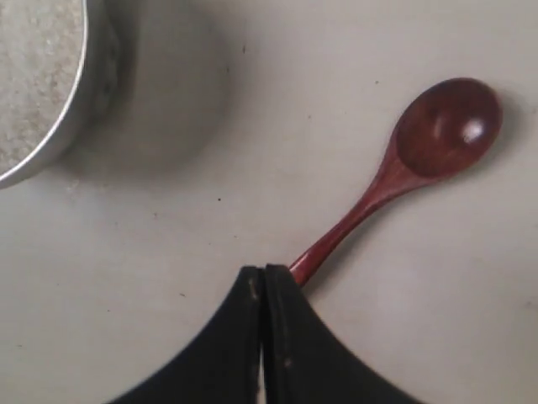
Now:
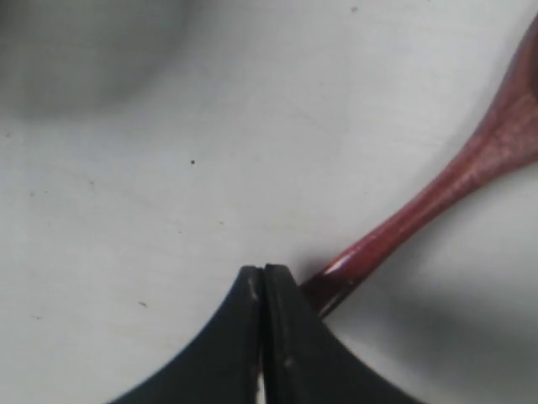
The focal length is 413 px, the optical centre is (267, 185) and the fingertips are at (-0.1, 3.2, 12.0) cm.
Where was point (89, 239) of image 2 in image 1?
[152, 251]
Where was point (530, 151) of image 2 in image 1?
[401, 188]
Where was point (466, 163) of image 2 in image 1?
[370, 196]
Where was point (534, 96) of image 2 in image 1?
[400, 159]
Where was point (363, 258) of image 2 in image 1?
[318, 252]
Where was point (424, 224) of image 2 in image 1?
[350, 231]
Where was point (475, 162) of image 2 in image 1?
[375, 195]
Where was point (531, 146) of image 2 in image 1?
[402, 186]
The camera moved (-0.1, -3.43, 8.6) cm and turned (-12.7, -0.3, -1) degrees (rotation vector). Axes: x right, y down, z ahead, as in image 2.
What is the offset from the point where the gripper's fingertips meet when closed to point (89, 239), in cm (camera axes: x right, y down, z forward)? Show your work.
Match in image 1: (152, 251)
Lens distortion: small
With the camera's turn undone = (152, 251) rotated by (12.7, 0.3, 1) degrees = (155, 157)
Shift in y = 157 − 239 = -82 px
Pixels from centre = 157 − 185 = -28 px
Depth = (focal length × move down − pixels from centre × move ahead) ÷ shift = (413 × (-3.43) − (-28) × 8.6) ÷ (-82) = (-1416.59 − (-240.8)) ÷ (-82) = -1175.79 ÷ (-82) = 14.3 cm
Right of the camera = (x − centre x) × depth ÷ focal length = (89 − 267) × 14.3 ÷ 413 = -6.2 cm
Down from the camera = (y − centre y) × depth ÷ focal length = (239 − 185) × 14.3 ÷ 413 = 1.9 cm
From the fingertips = (right, down, depth) − fingertips = (-6.2, 1.9, 14.3) − (-0.1, 3.2, 12.0) = (-6.1, -1.3, 2.3) cm
If I closed now, would that point be between the fingertips? no
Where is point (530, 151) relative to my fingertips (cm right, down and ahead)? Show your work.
Match in image 1: (401, 188)
Lens distortion: small
With the camera's turn undone = (401, 188) rotated by (12.7, 0.3, 1) degrees = (407, 97)
Shift in x = 407 − 530 = -123 px
Pixels from centre = 407 − 267 = 140 px
Depth = (focal length × move right − pixels from centre × move ahead) ÷ shift = (413 × (-0.1) − 140 × 8.6) ÷ (-123) = (-41.3 − 1204) ÷ (-123) = -1245.3 ÷ (-123) = 10.1 cm
Right of the camera = (x − centre x) × depth ÷ focal length = (530 − 267) × 10.1 ÷ 413 = 6.4 cm
Down from the camera = (y − centre y) × depth ÷ focal length = (151 − 185) × 10.1 ÷ 413 = -0.8 cm
From the fingertips = (right, down, depth) − fingertips = (6.4, -0.8, 10.1) − (-0.1, 3.2, 12.0) = (6.5, -4.0, -1.9) cm
If I closed now, would that point be between the fingertips? no
